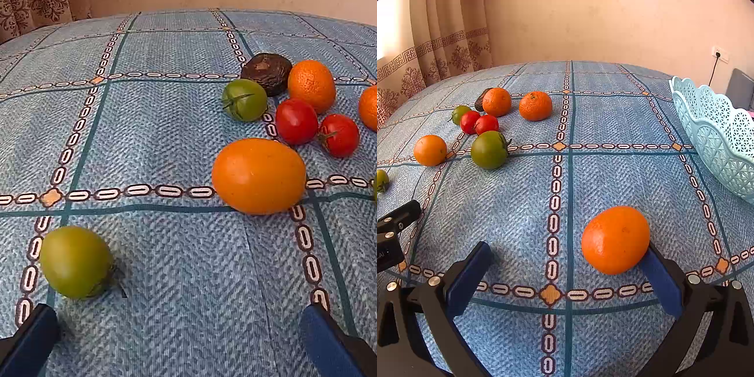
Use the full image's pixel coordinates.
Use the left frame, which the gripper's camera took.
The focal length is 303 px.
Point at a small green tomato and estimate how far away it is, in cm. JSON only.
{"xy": [76, 262], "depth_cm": 10.4}
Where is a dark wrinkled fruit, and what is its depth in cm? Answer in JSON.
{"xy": [266, 73], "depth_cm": 19.5}
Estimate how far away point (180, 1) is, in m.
0.867
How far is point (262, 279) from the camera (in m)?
0.122
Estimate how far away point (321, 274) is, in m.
0.121
